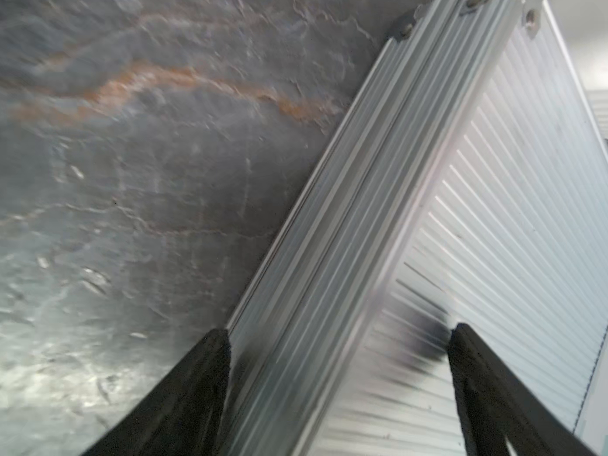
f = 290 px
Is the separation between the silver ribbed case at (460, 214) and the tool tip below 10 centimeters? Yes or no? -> Yes.
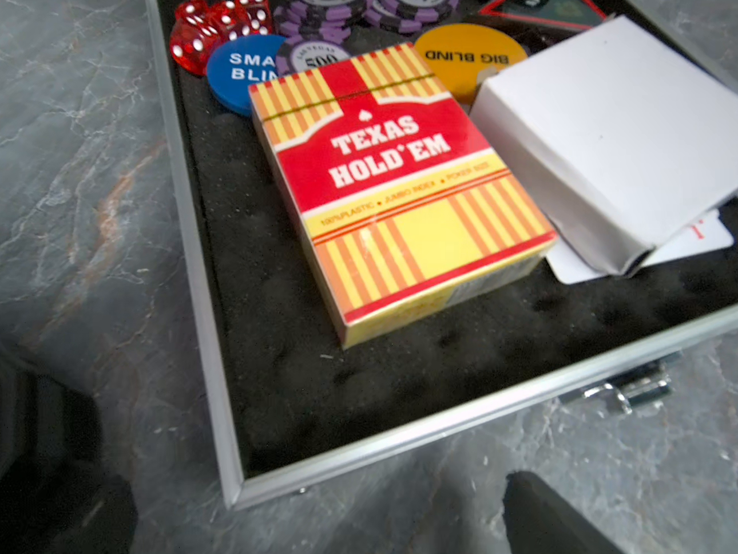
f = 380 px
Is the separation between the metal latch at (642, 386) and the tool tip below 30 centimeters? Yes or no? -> Yes.
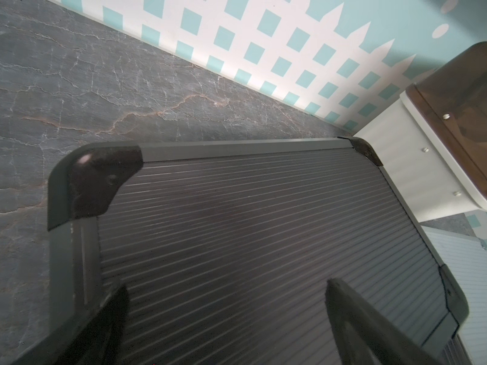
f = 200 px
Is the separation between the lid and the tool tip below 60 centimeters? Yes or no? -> Yes.
